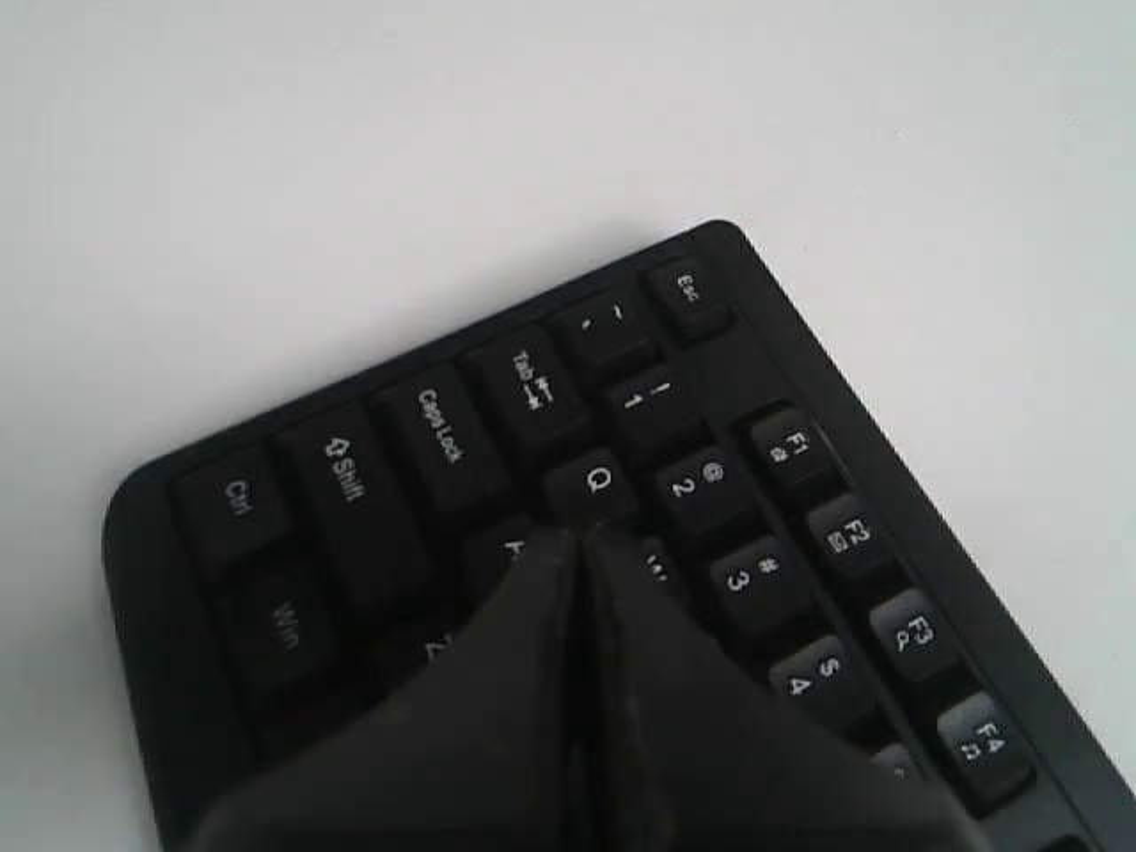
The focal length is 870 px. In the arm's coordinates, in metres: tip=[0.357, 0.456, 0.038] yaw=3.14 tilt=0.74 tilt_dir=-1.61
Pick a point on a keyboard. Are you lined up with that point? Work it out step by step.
Keyboard: pixel (302, 558)
Where the gripper would land, going straight down: (558, 666)
Error right in the picture ≈ -0.046 m
Error up in the picture ≈ 0.017 m
Picture right, in the arm's axes = (cos(yaw), sin(yaw)) = (cos(3.14), sin(3.14)) = (-1.000, 0.002)
Picture up, in the arm's axes = (-sin(yaw), cos(yaw)) = (-0.002, -1.000)
Move = error right × picture right + error up × picture up = -0.046 × (-1.000, 0.002) + 0.017 × (-0.002, -1.000) = (0.046, -0.017) m
Target = tip + move = (0.357, 0.456) + (0.046, -0.017) = (0.403, 0.439) m
Distance to move = √(0.046² + (-0.017)²) = 0.049 m
Lined up (within 0.02 m)? 0.049 ≥ 0.02, so no
